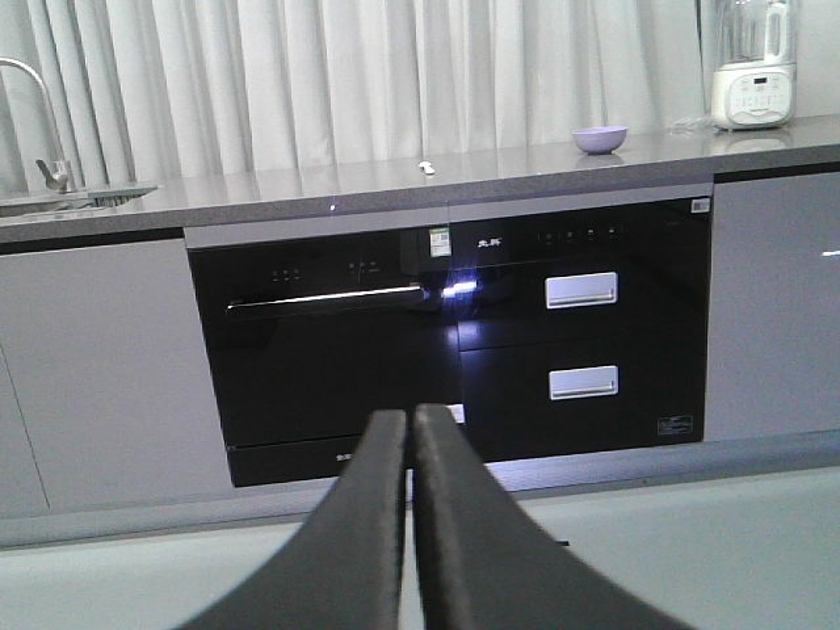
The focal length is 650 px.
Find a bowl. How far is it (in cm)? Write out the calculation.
Pixel: (599, 141)
Edges: (574, 140), (624, 140)
Apparent span = 624 - 574 = 50 px
True span: about 11.6 cm
Depth = focal length * true span / apparent span = 650 * 11.6 / 50 = 150.8 cm
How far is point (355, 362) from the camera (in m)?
1.52
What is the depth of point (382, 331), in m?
1.50
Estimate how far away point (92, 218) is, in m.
1.39
